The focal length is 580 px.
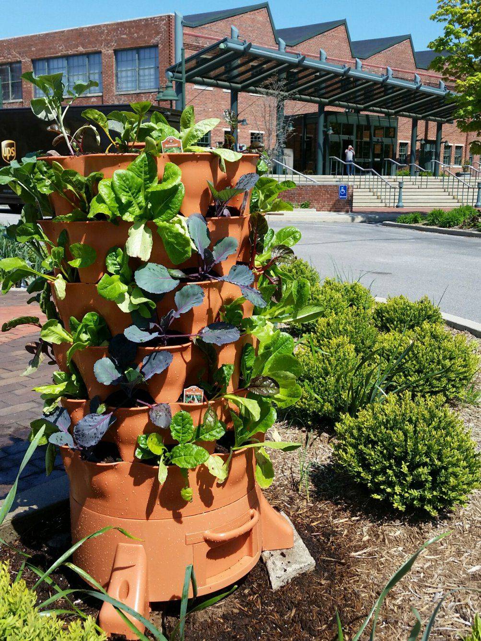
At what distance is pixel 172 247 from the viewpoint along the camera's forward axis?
171cm

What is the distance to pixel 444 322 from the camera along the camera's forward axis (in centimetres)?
496

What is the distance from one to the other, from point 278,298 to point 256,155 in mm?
516

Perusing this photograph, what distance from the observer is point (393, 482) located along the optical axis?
2.54 metres

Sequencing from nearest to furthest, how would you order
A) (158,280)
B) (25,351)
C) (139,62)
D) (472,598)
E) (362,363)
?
(158,280) → (472,598) → (362,363) → (25,351) → (139,62)

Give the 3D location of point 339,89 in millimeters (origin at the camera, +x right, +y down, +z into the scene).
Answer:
(5312, -12343, 30906)

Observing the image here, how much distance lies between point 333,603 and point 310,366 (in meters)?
1.61

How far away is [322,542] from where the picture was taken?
2.41m

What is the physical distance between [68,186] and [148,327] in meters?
0.49

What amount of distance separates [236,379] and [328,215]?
20.4 metres

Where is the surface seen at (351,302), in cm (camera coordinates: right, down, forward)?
(101, -16, 525)

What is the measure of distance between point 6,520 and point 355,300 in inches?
142

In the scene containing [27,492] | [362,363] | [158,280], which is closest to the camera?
[158,280]

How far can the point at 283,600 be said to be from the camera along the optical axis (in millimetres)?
2057

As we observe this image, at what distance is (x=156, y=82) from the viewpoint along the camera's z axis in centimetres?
3475

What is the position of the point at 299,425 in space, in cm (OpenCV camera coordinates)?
(36, 63, 351)

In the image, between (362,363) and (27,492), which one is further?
(362,363)

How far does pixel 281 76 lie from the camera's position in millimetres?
26734

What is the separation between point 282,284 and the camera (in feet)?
7.36

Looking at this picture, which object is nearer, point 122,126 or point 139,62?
point 122,126

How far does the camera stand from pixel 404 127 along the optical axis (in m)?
45.1

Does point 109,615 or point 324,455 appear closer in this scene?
point 109,615

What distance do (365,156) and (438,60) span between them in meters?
22.5
